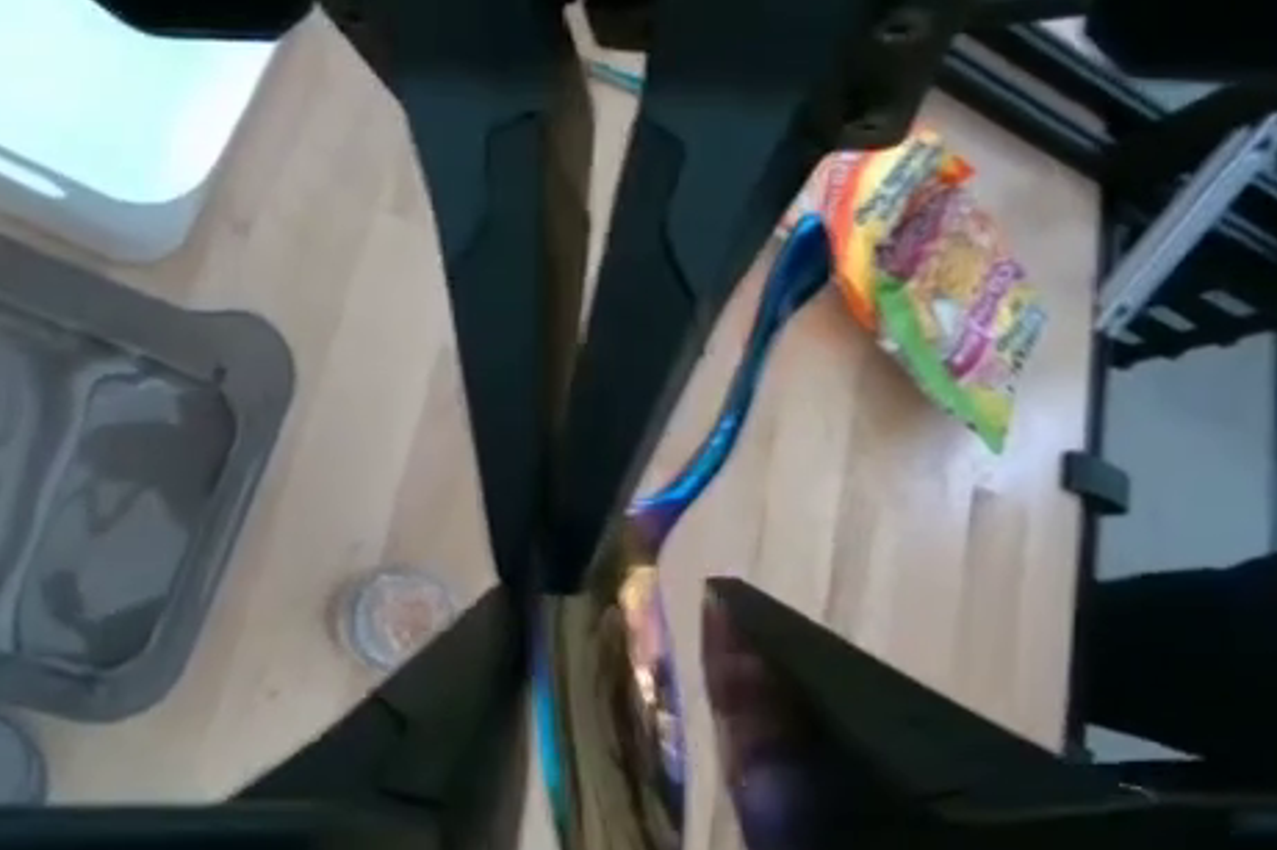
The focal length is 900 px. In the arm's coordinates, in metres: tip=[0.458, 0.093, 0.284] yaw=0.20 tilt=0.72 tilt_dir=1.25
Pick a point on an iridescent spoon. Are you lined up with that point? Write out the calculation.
Iridescent spoon: pixel (605, 660)
Spot straight below the gripper: (611, 608)
Error right in the image ≈ -0.003 m
Error up in the image ≈ -0.006 m
Image right, in the arm's axes = (cos(yaw), sin(yaw)) = (cos(0.20), sin(0.20)) = (0.980, 0.199)
Image up, in the arm's axes = (-sin(yaw), cos(yaw)) = (-0.199, 0.980)
Move = error right × image right + error up × image up = -0.003 × (0.980, 0.199) + (-0.006) × (-0.199, 0.980) = (-0.002, -0.006) m
Target = tip + move = (0.458, 0.093) + (-0.002, -0.006) = (0.456, 0.087) m
Distance to move = √((-0.002)² + (-0.006)²) = 0.006 m
Lined up (within 0.02 m)? 0.006 < 0.02, so yes
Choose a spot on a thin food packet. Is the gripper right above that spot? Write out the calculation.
Thin food packet: pixel (929, 275)
Spot straight below the gripper: (611, 608)
Error right in the image ≈ 0.314 m
Error up in the image ≈ 0.202 m
Image right, in the arm's axes = (cos(yaw), sin(yaw)) = (cos(0.20), sin(0.20)) = (0.980, 0.199)
Image up, in the arm's axes = (-sin(yaw), cos(yaw)) = (-0.199, 0.980)
Move = error right × image right + error up × image up = 0.314 × (0.980, 0.199) + 0.202 × (-0.199, 0.980) = (0.268, 0.260) m
Target = tip + move = (0.458, 0.093) + (0.268, 0.260) = (0.726, 0.353) m
Distance to move = √(0.268² + 0.260²) = 0.373 m
Lined up (within 0.02 m)? 0.373 ≥ 0.02, so no
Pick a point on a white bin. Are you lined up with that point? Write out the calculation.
White bin: pixel (56, 112)
Spot straight below the gripper: (611, 608)
Error right in the image ≈ -0.104 m
Error up in the image ≈ 0.217 m
Image right, in the arm's axes = (cos(yaw), sin(yaw)) = (cos(0.20), sin(0.20)) = (0.980, 0.199)
Image up, in the arm's axes = (-sin(yaw), cos(yaw)) = (-0.199, 0.980)
Move = error right × image right + error up × image up = -0.104 × (0.980, 0.199) + 0.217 × (-0.199, 0.980) = (-0.145, 0.192) m
Target = tip + move = (0.458, 0.093) + (-0.145, 0.192) = (0.313, 0.285) m
Distance to move = √((-0.145)² + 0.192²) = 0.241 m
Lined up (within 0.02 m)? 0.241 ≥ 0.02, so no
